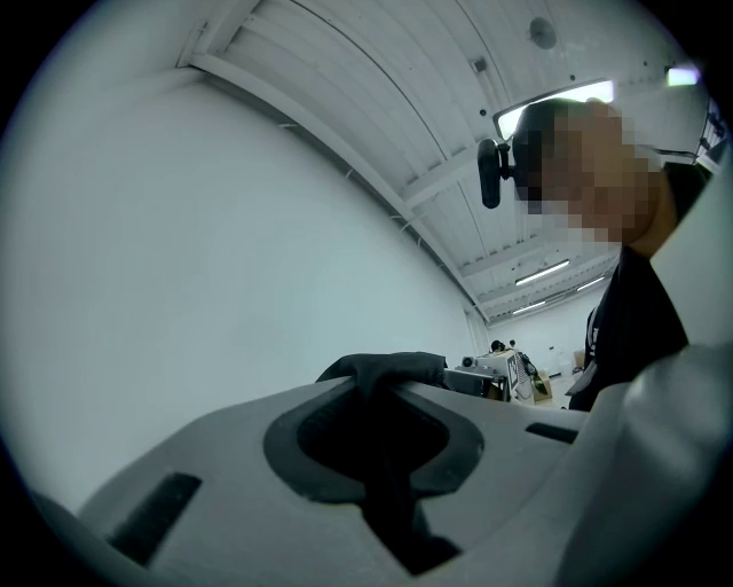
In the actual world, the spot at x=229, y=346 is how far from the spot at x=226, y=177, in meters? Approx. 0.592 meters.
distance from the spot at x=272, y=341 to the spot at x=434, y=216, in meters? Approx. 1.873 meters.
What is the Euclidean distance between the spot at x=518, y=233 and the spot at x=376, y=235, in meters? Approx. 2.198 meters.
camera to the spot at x=376, y=235 distance pls
I need it in meters. Approx. 1.169 meters.
Does the spot at x=518, y=233 appear deeper in the image than the spot at x=229, y=346? Yes.
Does the spot at x=226, y=177 lie beyond 0.9 meters of the camera? No.
Range to the spot at x=434, y=216, in meters? Approx. 1.701 meters.
